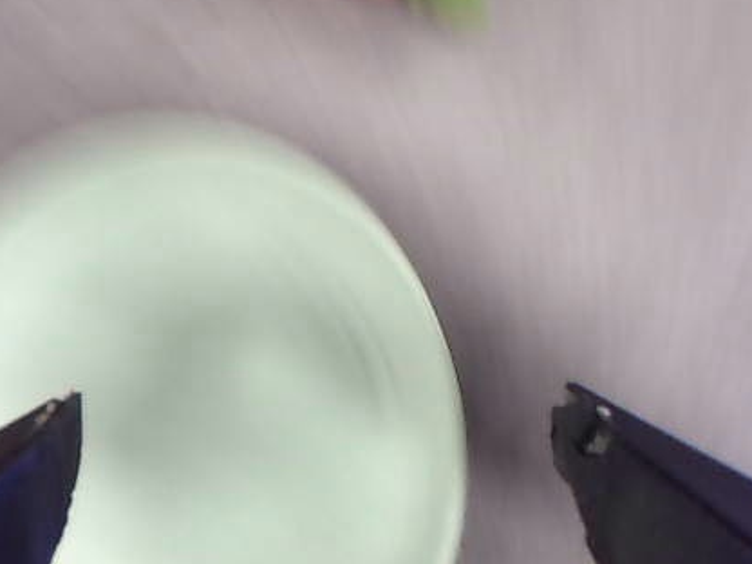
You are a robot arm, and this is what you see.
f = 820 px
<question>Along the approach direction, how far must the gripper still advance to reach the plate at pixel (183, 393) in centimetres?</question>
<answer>13.7 cm.</answer>
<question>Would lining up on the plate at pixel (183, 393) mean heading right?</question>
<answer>Nope.</answer>
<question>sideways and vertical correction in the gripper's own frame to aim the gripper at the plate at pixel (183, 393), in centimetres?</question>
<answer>4.8 cm left / 7.6 cm down.</answer>
